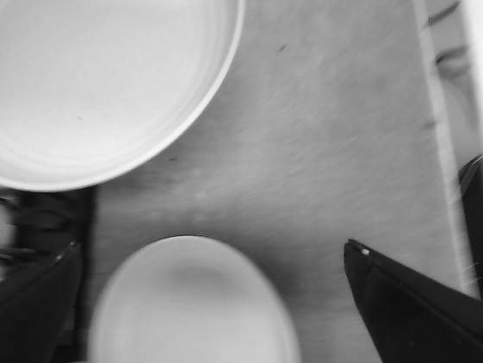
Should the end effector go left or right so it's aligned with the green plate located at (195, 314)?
left
